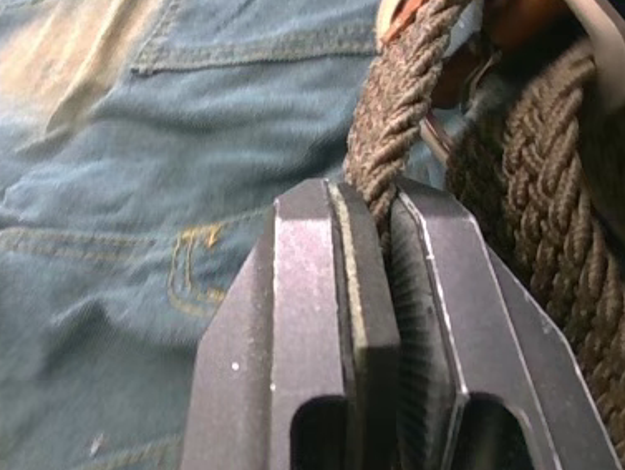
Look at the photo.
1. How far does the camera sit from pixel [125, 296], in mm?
214 millimeters, roughly.
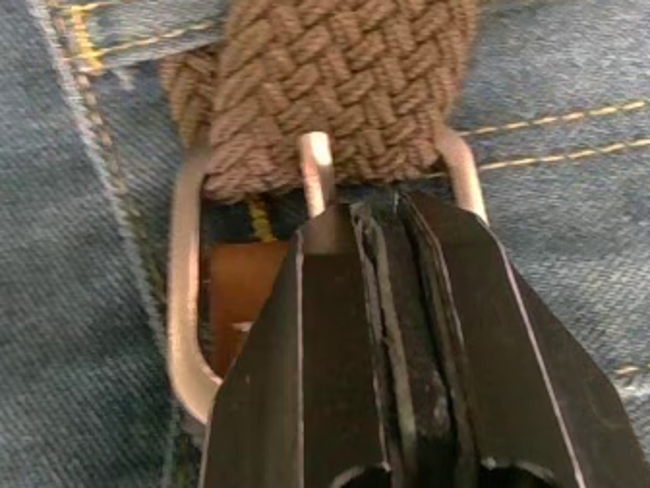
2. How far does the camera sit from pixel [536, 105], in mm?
107 millimeters, roughly.
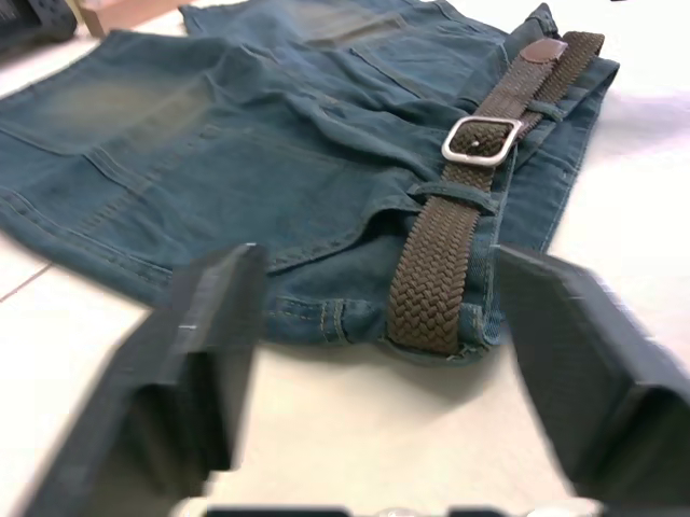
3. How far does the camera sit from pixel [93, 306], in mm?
246 millimeters, roughly.
